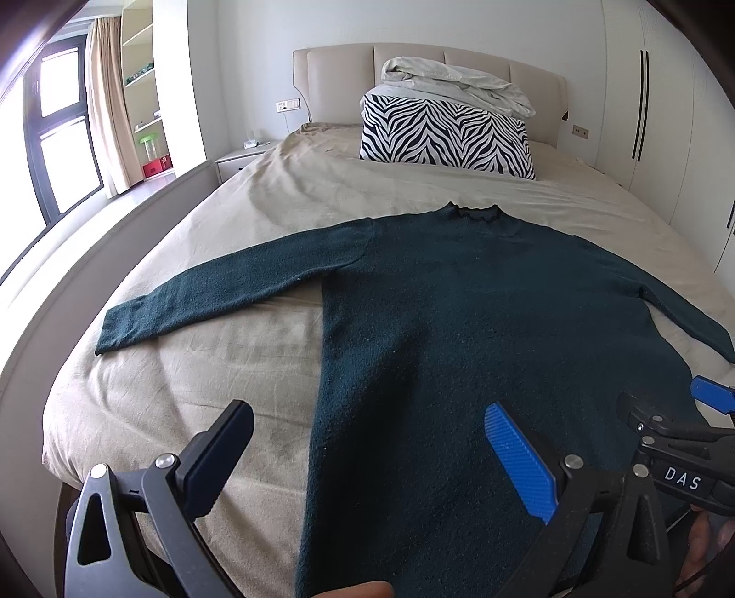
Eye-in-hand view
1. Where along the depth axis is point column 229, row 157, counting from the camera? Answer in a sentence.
The depth of point column 229, row 157 is 1.57 m.
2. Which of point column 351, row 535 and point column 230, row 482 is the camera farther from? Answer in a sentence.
Comparing how far point column 351, row 535 and point column 230, row 482 are from the camera, the farther is point column 230, row 482.
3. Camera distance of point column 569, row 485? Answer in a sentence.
Point column 569, row 485 appears at a camera distance of 0.05 m.
